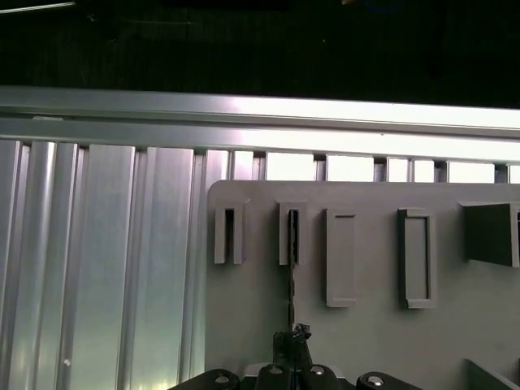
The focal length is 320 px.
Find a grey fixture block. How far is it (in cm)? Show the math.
Location: (490, 223)
Edge pixels: (491, 204), (491, 262)
Size in the image = 262 - 204 = 58 px
Real size ≈ 3.2 cm
Depth = focal length * real size / size in the image = 320 * 3.2 / 58 = 17.7 cm
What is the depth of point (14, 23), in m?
0.996
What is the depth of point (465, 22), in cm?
100.3
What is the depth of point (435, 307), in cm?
18.1
